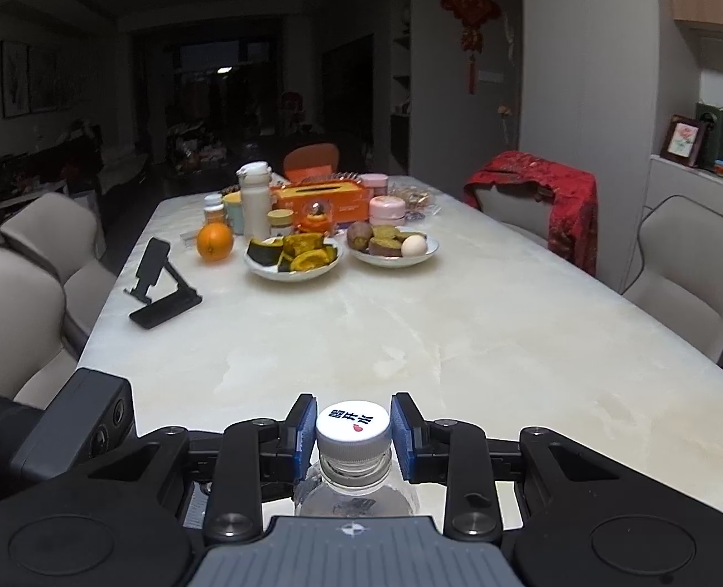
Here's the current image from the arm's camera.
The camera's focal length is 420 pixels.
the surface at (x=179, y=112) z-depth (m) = 4.84
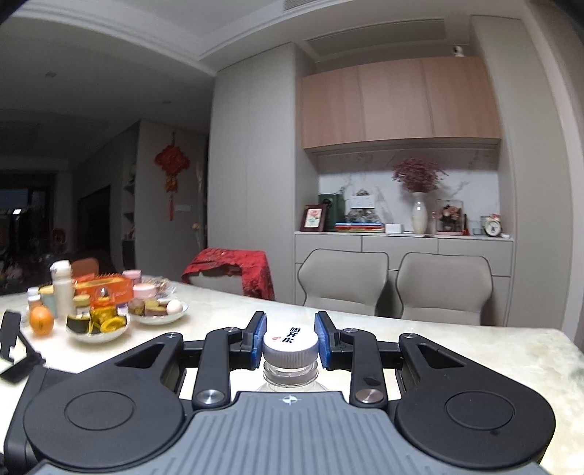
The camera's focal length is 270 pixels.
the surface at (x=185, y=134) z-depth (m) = 3.16
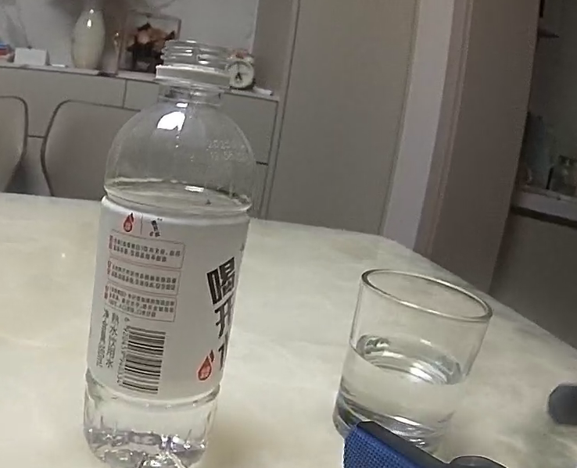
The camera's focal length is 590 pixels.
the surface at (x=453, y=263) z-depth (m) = 1.59
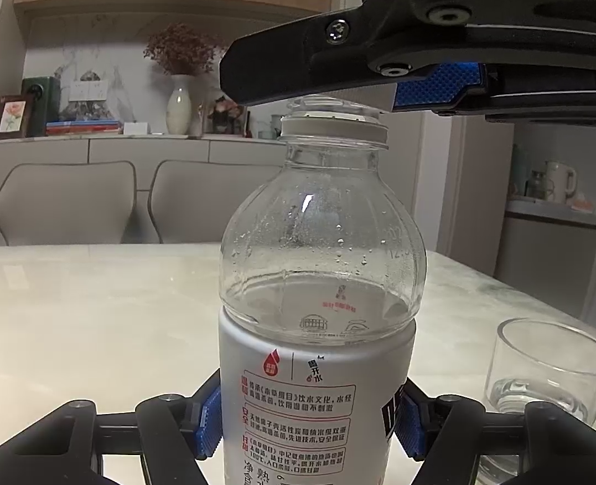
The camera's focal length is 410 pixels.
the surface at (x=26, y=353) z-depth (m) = 0.28
